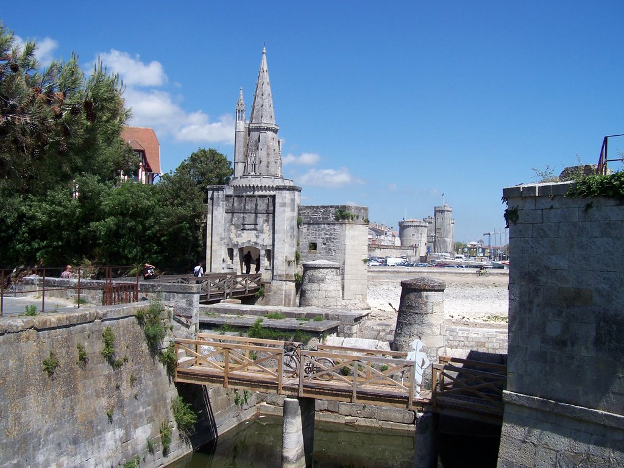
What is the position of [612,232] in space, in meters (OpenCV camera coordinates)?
(4.10, -0.02, 7.91)

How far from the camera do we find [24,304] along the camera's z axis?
12898mm

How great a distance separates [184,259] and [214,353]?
14.0 metres

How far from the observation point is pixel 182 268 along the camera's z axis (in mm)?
26359

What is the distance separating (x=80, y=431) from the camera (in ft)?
34.1

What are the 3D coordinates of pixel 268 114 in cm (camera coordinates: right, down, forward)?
(-196, -535, 2611)

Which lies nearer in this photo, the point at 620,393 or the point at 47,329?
the point at 620,393

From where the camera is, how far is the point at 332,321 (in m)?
17.1

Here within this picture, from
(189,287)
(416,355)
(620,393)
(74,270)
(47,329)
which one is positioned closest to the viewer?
(620,393)

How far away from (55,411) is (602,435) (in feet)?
28.3

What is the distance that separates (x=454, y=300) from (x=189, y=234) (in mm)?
11819

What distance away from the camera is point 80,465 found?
405 inches

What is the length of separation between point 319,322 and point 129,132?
120 feet

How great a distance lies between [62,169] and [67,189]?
12.2 metres

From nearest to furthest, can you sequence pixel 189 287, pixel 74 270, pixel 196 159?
pixel 189 287 → pixel 74 270 → pixel 196 159

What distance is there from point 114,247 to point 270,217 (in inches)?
276

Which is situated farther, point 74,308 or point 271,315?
point 271,315

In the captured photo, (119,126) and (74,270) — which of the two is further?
(74,270)

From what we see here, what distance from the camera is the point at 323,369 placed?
12.3 m

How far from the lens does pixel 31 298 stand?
14.6 meters

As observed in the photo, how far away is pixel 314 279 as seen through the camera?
66.4ft

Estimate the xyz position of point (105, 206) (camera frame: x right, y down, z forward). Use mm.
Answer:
(-8666, -1139, 24406)

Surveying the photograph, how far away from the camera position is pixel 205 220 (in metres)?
26.2
